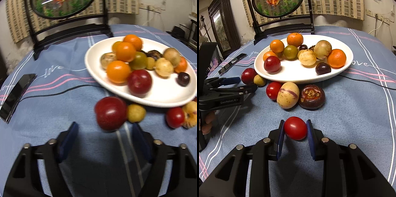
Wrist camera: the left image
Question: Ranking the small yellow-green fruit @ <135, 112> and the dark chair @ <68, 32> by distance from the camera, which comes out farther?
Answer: the dark chair

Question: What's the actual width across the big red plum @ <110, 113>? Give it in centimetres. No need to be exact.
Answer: 3 centimetres

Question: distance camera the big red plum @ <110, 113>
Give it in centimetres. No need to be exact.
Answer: 10 centimetres

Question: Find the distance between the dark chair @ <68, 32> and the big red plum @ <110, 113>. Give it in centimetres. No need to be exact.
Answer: 42 centimetres

